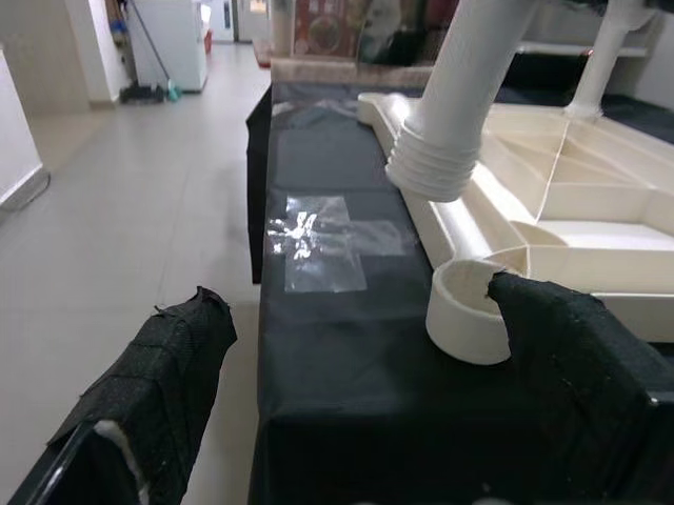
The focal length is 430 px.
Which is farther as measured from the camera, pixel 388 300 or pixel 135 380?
pixel 388 300

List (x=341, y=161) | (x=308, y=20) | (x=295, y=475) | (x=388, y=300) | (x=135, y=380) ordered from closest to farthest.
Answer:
(x=135, y=380) → (x=295, y=475) → (x=388, y=300) → (x=341, y=161) → (x=308, y=20)

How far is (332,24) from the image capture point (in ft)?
3.841

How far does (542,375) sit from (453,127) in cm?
16.6

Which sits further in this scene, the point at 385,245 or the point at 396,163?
the point at 385,245

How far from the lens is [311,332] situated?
238mm

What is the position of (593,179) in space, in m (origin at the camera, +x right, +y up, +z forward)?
(0.257, 0.073, 0.433)

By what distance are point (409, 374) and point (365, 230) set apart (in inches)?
6.17

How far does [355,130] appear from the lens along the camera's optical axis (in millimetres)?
601

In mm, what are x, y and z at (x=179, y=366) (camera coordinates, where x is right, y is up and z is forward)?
(-28, -20, 75)

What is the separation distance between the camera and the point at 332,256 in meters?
0.313

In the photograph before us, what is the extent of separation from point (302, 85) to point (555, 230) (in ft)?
2.082

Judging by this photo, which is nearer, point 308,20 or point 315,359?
point 315,359

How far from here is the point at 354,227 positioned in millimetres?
354

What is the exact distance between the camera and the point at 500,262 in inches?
10.48

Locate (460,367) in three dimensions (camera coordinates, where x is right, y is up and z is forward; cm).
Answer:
(6.2, -6.1, 22.2)

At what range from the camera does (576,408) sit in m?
0.072

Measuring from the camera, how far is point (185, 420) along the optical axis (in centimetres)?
7.7

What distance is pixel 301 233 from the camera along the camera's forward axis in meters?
0.341

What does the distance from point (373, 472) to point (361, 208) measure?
0.236m

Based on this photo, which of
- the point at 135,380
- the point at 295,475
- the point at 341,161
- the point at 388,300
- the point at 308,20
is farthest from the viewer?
the point at 308,20

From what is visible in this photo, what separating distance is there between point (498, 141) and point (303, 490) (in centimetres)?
43.0

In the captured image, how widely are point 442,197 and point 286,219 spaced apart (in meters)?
0.156
